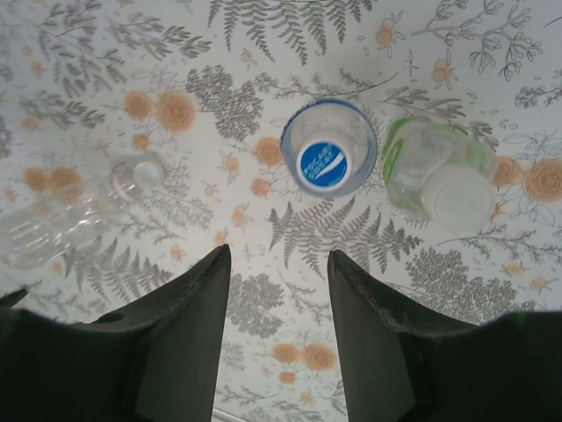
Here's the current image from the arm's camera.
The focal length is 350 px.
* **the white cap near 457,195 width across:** 3.5 cm
